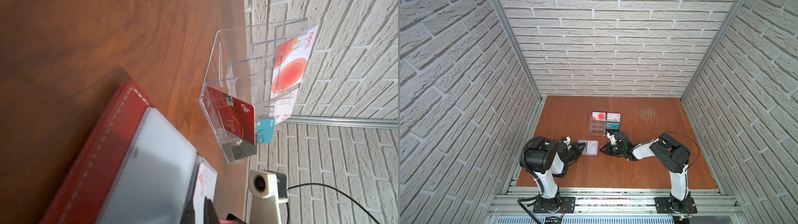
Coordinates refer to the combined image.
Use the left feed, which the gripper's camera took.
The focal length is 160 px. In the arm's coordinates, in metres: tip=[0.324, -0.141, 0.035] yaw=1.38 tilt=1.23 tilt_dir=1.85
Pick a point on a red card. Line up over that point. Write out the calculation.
Red card: at (235, 119)
Where the gripper would land: (178, 203)
Error right in the picture: about 0.094 m
Error up in the picture: about 0.047 m
Picture right, in the arm's axes = (cos(yaw), sin(yaw)) = (cos(1.38), sin(1.38)) = (0.190, 0.982)
Picture up, in the arm's axes = (-sin(yaw), cos(yaw)) = (-0.982, 0.190)
Move = error right * picture right + error up * picture up = 0.094 * (0.190, 0.982) + 0.047 * (-0.982, 0.190) = (-0.028, 0.101) m
Goal = tip + move = (0.324, -0.141) + (-0.028, 0.101) = (0.296, -0.040) m
Distance to move = sqrt((-0.028)^2 + 0.101^2) = 0.105 m
Lined up already (within 0.02 m)? 0.105 >= 0.02, so no
